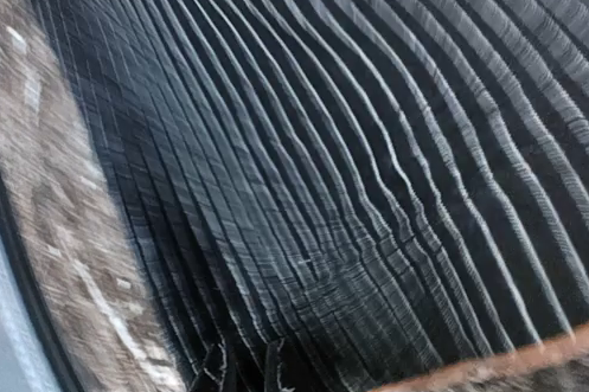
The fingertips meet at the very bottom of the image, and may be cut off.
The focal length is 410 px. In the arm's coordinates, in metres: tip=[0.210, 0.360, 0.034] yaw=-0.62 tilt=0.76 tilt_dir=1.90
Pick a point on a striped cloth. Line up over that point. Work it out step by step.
Striped cloth: at (357, 98)
Spot straight below the gripper: (287, 353)
Error right in the image ~ 0.021 m
Error up in the image ~ 0.069 m
Image right, in the arm's axes = (cos(yaw), sin(yaw)) = (cos(-0.62), sin(-0.62)) = (0.814, -0.581)
Image up, in the arm's axes = (-sin(yaw), cos(yaw)) = (0.581, 0.814)
Move = error right * image right + error up * image up = 0.021 * (0.814, -0.581) + 0.069 * (0.581, 0.814) = (0.057, 0.044) m
Goal = tip + move = (0.210, 0.360) + (0.057, 0.044) = (0.267, 0.404) m
Distance to move = sqrt(0.057**2 + 0.044**2) = 0.072 m
Lined up to begin with (within 0.02 m)? 0.072 >= 0.02, so no
